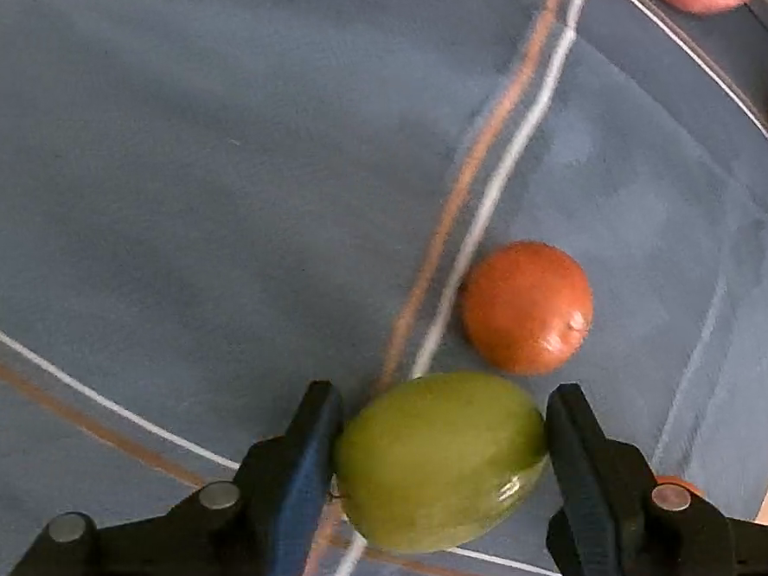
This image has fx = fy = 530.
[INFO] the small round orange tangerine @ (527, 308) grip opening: 36 millimeters.
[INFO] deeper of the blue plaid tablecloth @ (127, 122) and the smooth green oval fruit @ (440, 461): The blue plaid tablecloth.
